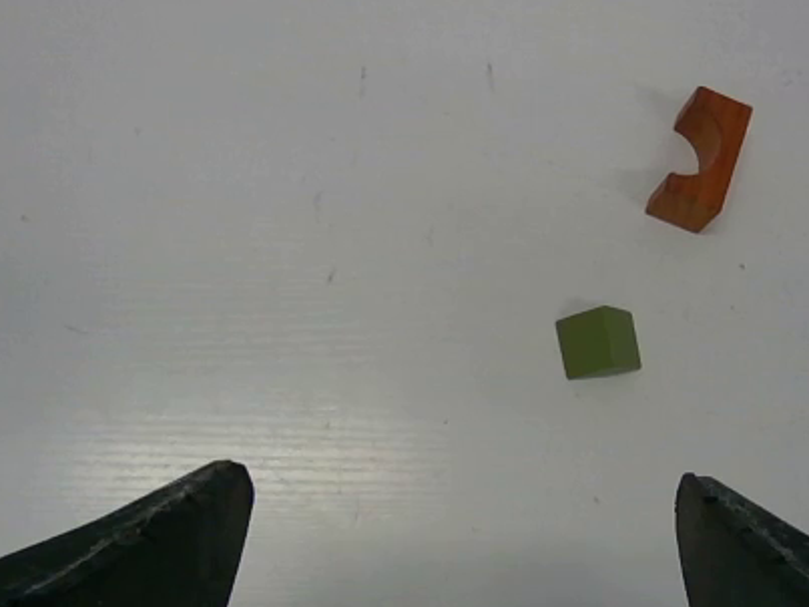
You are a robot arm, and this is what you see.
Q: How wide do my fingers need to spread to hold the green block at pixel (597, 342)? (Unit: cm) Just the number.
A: 3.6
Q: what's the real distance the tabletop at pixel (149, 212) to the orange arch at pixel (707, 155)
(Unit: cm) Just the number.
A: 27.1
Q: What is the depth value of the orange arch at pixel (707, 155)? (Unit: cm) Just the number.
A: 39.3
